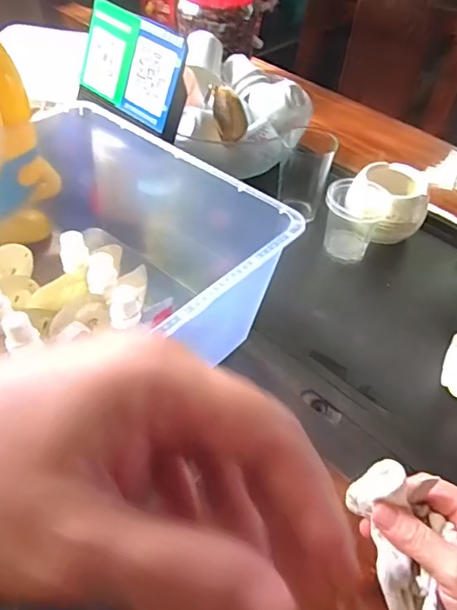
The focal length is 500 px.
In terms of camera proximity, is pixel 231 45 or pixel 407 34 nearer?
pixel 231 45

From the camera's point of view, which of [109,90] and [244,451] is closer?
[244,451]

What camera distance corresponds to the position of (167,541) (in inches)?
4.76

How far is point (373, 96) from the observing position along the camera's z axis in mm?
1305

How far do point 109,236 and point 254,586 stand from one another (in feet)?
1.81

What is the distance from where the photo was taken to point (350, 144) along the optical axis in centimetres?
79.6

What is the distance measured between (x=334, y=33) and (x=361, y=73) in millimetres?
119

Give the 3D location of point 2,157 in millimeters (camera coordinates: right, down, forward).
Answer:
(-231, -150, 508)

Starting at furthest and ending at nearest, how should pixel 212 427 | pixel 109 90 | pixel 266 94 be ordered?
pixel 266 94, pixel 109 90, pixel 212 427

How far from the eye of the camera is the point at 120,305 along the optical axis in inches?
13.02

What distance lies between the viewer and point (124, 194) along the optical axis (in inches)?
23.31

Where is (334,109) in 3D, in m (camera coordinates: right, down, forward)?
(0.183, -0.336, 0.865)

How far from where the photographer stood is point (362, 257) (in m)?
0.61

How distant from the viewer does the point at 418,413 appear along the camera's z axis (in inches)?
19.41

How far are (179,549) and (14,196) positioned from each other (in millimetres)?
505

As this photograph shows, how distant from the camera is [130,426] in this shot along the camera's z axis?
0.13m

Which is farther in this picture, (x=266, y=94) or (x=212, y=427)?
(x=266, y=94)

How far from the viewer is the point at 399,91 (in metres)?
1.29

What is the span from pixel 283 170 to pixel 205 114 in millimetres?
121

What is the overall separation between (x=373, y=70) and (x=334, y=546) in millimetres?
1347

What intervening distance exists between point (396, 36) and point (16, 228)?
106.4 centimetres

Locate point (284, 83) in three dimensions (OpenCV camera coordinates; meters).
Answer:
(0.076, -0.299, 0.678)

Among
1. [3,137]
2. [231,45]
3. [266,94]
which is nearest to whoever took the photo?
[3,137]
